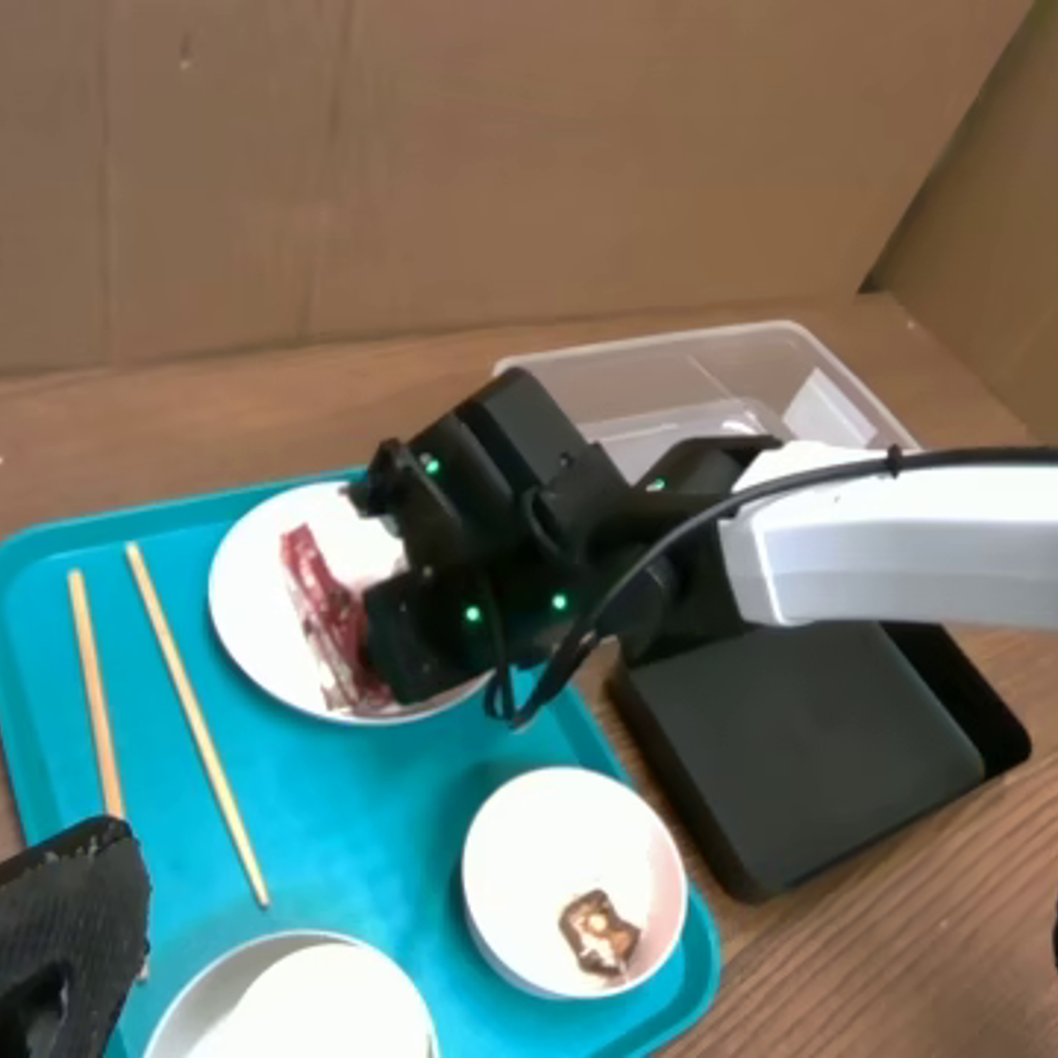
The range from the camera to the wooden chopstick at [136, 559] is 58 centimeters.
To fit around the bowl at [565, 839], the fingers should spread 12 centimeters.
